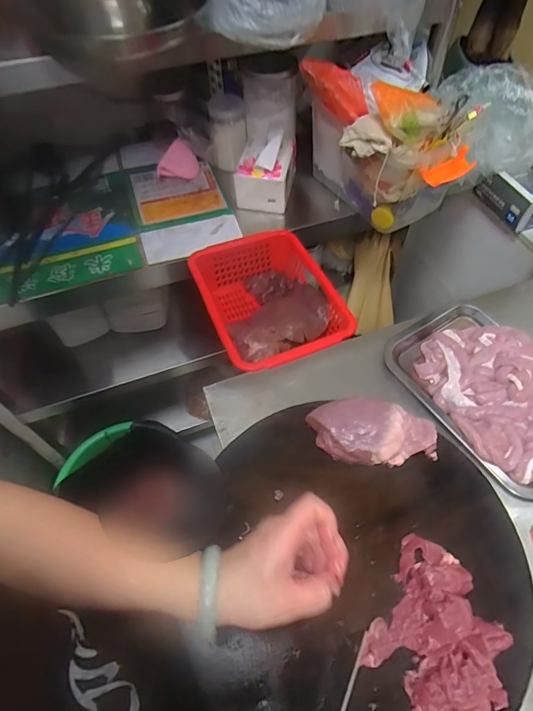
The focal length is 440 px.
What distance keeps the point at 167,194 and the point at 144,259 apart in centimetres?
17.0

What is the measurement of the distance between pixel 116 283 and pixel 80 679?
0.56m

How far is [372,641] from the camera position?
37.9cm

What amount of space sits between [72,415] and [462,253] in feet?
3.33

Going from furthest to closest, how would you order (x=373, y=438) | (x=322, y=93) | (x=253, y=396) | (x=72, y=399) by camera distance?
1. (x=72, y=399)
2. (x=322, y=93)
3. (x=253, y=396)
4. (x=373, y=438)

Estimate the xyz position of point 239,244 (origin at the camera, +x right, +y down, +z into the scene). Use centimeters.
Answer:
(-4.5, -18.4, 72.2)

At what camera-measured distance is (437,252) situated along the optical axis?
94.4 centimetres

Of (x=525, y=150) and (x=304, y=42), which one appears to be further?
(x=525, y=150)

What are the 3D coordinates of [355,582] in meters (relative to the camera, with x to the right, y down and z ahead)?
(0.083, 0.212, 0.408)

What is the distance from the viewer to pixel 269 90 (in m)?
0.69

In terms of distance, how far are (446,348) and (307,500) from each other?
0.31m

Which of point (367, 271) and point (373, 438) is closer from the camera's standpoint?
point (373, 438)

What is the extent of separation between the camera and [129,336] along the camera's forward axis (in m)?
1.03

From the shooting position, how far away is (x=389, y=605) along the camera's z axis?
1.294 ft

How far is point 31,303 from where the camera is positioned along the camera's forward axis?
27.39 inches

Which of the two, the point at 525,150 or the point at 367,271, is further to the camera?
the point at 367,271

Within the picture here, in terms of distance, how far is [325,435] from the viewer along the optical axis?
0.47 metres

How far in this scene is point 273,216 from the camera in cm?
77.0

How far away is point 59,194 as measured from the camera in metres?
0.78

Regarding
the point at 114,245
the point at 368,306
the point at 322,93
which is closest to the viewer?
the point at 322,93

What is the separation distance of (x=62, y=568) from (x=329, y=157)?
716 millimetres

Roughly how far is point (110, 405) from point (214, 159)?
0.68m

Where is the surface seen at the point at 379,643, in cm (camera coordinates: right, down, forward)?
(9.8, 24.9, 37.8)
